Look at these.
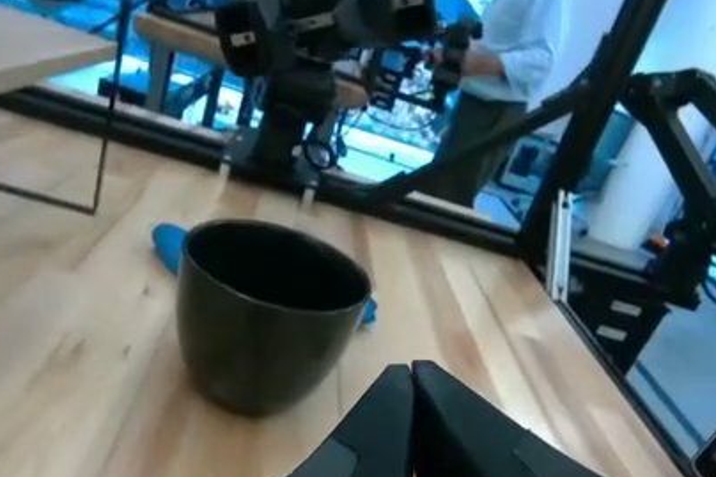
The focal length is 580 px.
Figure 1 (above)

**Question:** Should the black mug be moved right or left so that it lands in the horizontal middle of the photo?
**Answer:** Right.

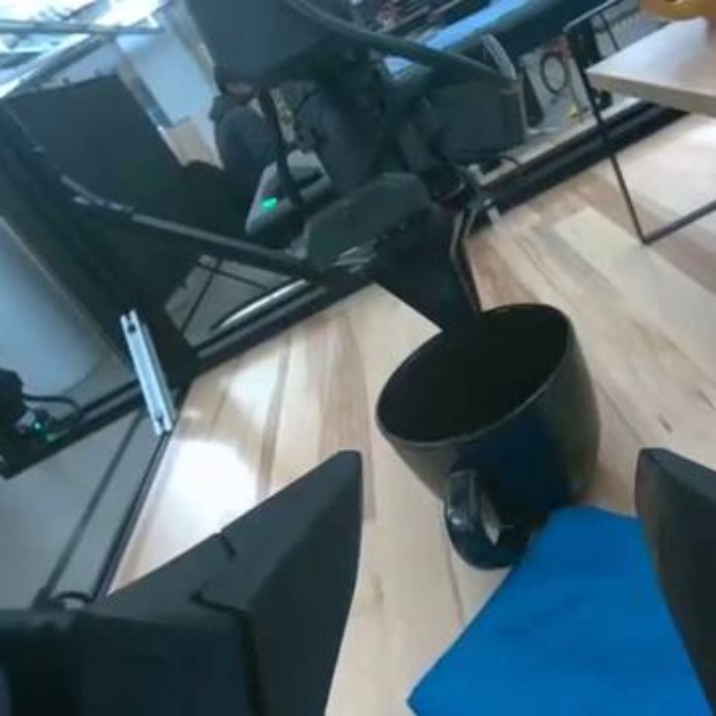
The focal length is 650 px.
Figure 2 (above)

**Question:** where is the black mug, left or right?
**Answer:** Right.

